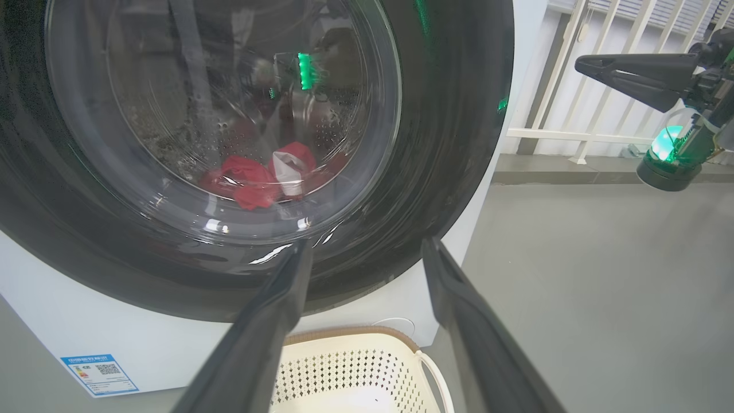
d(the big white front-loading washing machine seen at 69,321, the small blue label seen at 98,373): 12 cm
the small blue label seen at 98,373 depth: 41 cm
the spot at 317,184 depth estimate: 41 cm
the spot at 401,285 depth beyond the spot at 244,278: 12 cm
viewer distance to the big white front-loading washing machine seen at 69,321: 34 cm
